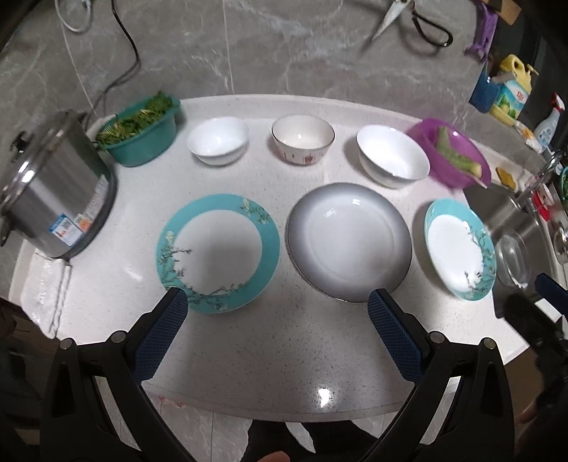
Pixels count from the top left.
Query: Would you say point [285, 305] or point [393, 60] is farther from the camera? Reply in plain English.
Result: Probably point [393, 60].
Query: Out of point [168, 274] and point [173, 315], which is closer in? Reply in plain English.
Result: Point [173, 315] is closer to the camera.
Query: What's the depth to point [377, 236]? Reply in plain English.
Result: That's 310 mm.
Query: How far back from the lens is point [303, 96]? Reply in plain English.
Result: It's about 422 mm away.
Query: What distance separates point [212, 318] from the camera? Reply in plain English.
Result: Maybe 250 mm.
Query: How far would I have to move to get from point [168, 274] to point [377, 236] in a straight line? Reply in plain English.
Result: Close to 309 mm.
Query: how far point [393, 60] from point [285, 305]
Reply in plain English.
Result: Close to 503 mm.
